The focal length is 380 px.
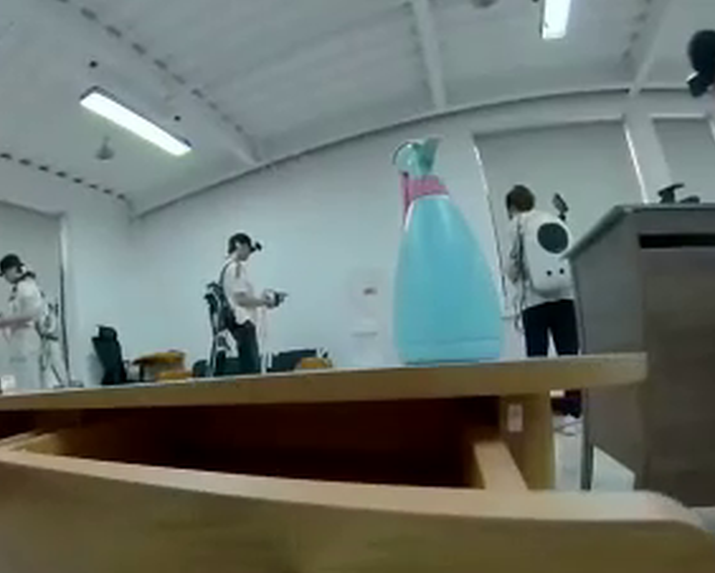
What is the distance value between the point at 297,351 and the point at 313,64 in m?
2.543

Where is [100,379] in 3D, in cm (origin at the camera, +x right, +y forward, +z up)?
(-277.4, 349.6, -92.7)

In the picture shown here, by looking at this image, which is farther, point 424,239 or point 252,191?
point 252,191

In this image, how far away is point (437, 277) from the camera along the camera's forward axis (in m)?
0.292

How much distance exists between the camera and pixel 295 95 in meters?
3.514

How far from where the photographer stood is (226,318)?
8.882 feet

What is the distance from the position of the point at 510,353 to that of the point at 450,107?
2.206 metres

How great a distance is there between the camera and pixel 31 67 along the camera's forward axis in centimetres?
210.0

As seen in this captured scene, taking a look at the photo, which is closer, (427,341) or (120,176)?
(427,341)

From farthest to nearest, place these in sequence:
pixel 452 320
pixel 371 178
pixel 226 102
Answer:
1. pixel 371 178
2. pixel 226 102
3. pixel 452 320

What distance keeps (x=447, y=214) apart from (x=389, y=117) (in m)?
3.884

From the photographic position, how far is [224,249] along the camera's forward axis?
4.200 meters

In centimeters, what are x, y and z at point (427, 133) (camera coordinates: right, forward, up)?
(70.8, 398.5, 145.1)

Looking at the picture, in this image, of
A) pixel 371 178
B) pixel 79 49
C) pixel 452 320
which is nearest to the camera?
pixel 452 320

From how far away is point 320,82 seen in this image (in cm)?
342.2

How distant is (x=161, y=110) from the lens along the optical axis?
314.6 centimetres

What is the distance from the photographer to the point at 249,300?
2802 mm

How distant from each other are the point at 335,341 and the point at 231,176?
2.140m

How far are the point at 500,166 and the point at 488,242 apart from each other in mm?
738

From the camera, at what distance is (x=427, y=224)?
312 mm

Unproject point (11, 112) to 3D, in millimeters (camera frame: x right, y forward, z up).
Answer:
(-2615, 2372, 1718)

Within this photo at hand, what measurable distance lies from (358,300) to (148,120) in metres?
2.307

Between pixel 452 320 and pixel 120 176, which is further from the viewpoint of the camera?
pixel 120 176
